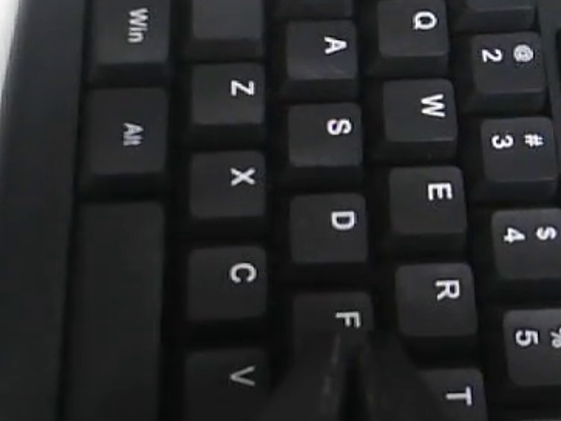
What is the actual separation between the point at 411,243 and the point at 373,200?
0.038 ft

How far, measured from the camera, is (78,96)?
6.24 inches

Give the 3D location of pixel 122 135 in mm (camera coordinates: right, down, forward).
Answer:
(-31, -15, 152)

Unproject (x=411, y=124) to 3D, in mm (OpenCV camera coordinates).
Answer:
(26, -17, 149)

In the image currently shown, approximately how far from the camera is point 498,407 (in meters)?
0.133

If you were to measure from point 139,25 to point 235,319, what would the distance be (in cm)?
6.5

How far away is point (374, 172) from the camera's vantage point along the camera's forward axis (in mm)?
148

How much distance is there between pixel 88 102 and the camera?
0.156 m

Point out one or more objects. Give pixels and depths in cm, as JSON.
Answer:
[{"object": "keyboard", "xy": [235, 106], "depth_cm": 15.2}]

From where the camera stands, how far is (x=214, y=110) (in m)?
0.152

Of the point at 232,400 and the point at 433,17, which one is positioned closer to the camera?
the point at 232,400

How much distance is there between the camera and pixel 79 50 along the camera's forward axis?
0.162m

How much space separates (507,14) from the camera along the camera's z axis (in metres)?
0.156

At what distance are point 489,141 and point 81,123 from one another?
8.1 centimetres

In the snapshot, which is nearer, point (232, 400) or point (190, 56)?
point (232, 400)

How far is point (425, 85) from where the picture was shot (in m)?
0.151
